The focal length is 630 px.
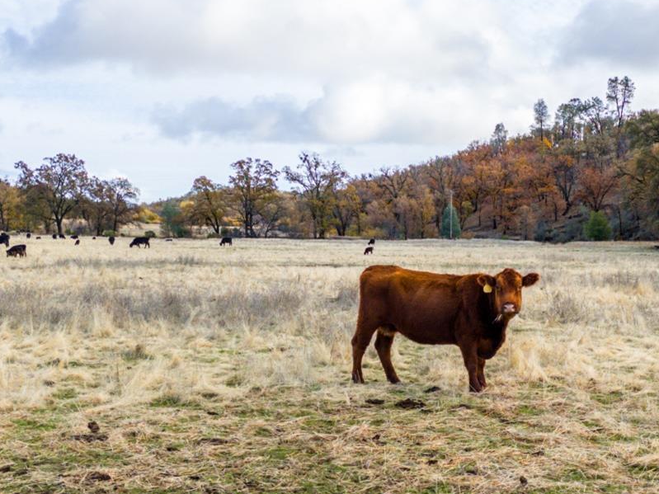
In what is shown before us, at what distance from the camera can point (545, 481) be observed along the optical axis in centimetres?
448

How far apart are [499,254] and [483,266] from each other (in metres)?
14.5

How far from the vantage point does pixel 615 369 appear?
8.06 meters

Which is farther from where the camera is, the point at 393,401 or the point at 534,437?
the point at 393,401

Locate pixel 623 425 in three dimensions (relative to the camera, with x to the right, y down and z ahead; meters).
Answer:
(2.78, 1.70, 5.63)

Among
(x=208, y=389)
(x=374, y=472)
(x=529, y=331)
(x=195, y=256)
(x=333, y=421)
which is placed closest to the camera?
(x=374, y=472)

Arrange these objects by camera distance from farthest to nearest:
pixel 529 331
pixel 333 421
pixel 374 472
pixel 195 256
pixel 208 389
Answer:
pixel 195 256 → pixel 529 331 → pixel 208 389 → pixel 333 421 → pixel 374 472

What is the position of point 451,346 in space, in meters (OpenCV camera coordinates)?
(1.96, 1.59, 9.88)

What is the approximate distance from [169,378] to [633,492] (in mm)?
5472

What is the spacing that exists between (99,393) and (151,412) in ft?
3.18

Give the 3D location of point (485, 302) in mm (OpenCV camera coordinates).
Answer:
(1768, 627, 6927)

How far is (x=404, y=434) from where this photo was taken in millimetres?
5695

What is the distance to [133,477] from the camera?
5033 mm

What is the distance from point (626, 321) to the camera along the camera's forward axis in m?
11.6

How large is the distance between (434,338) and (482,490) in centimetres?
292

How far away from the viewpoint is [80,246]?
50.4 meters

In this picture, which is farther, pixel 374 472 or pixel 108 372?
pixel 108 372

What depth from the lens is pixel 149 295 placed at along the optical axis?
1607 cm

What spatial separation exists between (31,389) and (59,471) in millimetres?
2682

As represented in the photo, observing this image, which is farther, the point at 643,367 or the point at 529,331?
the point at 529,331

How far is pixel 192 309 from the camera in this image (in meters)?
13.7

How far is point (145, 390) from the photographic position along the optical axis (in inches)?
300

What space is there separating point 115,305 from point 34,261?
18.2 meters
